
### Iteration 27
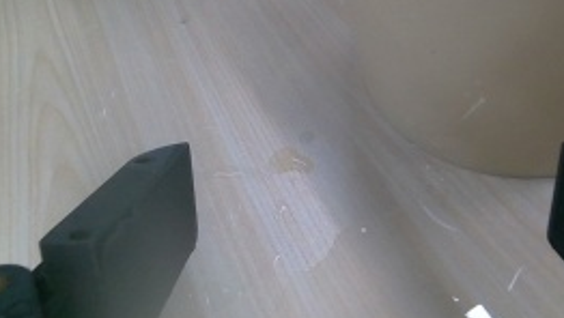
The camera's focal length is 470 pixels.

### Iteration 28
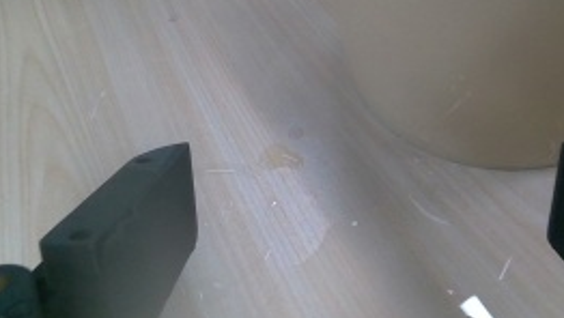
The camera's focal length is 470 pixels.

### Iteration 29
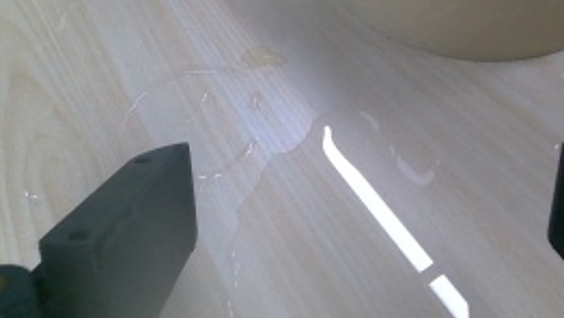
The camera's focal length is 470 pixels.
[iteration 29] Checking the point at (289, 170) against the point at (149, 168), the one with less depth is the point at (149, 168).
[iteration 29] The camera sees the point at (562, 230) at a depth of 94mm.
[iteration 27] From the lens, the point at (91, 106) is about 237mm away.
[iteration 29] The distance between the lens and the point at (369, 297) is 135mm.
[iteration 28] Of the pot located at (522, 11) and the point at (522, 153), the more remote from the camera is the point at (522, 153).
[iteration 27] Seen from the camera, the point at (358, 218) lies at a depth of 174mm.
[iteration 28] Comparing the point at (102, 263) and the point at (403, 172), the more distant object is the point at (403, 172).
